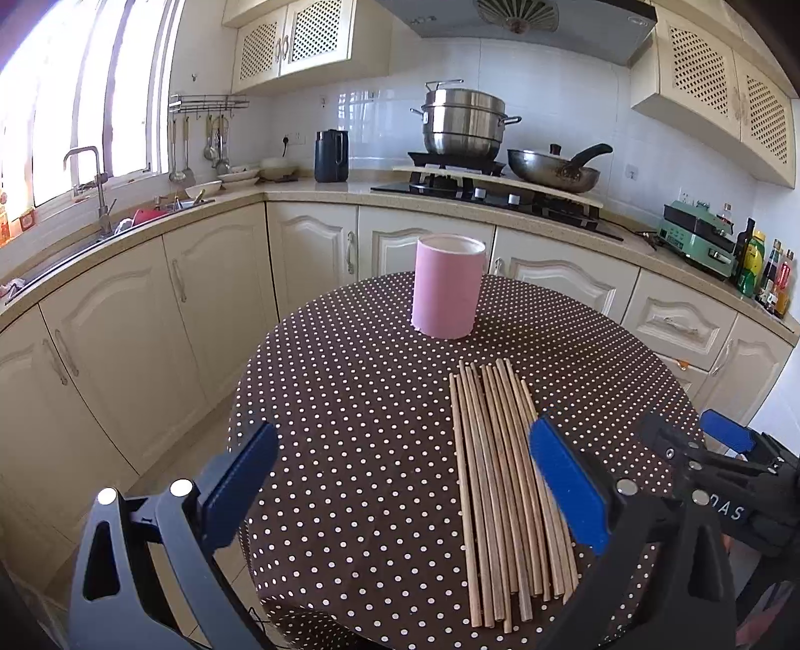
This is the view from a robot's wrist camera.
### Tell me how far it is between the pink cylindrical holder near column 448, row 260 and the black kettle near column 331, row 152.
41.2 inches

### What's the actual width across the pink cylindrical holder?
3.0 inches

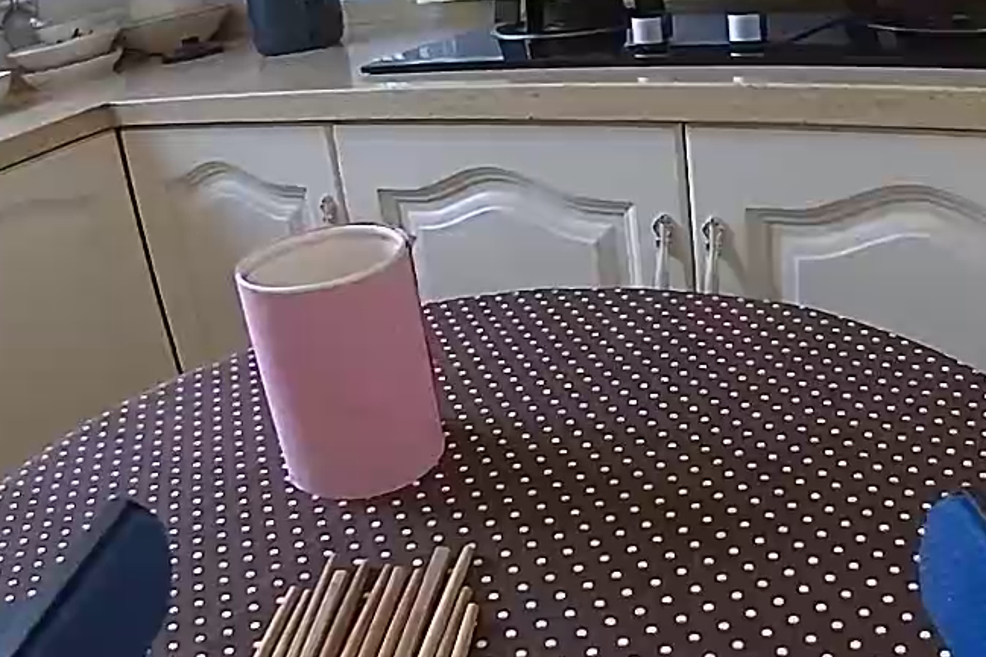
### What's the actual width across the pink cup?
3.2 inches

